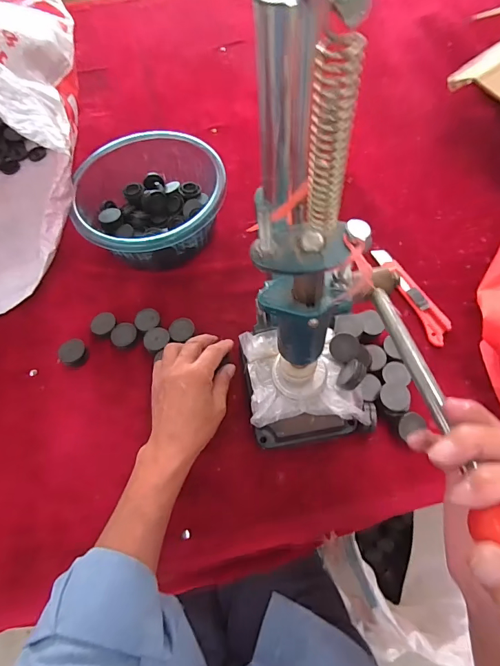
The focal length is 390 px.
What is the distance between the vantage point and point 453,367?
47.5 centimetres

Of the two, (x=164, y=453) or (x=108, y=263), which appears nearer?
(x=164, y=453)

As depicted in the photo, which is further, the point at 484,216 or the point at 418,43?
the point at 418,43

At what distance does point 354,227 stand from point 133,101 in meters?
0.714

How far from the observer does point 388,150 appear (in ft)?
2.080

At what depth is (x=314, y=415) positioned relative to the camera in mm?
424

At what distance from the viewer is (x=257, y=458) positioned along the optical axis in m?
0.440

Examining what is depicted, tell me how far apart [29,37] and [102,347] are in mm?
513

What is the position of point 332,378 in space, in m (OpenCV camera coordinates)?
(0.094, 0.052, 0.442)

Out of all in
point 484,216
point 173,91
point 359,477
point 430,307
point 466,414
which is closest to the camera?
point 466,414

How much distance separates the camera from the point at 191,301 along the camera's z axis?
54.8cm

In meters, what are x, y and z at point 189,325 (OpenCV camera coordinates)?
(-0.079, -0.010, 0.513)

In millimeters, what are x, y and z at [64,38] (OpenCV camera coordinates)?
(-346, -551, 731)

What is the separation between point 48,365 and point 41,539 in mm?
205

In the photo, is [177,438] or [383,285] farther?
[177,438]

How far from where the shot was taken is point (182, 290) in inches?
22.33

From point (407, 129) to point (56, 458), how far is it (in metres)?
0.728

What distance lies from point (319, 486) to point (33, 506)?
1.031ft

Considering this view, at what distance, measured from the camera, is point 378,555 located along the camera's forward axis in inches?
28.85

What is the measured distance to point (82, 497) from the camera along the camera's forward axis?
434 millimetres

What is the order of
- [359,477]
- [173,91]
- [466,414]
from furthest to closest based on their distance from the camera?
[173,91] → [359,477] → [466,414]

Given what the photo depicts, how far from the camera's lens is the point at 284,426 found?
421mm

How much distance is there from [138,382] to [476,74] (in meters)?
0.667
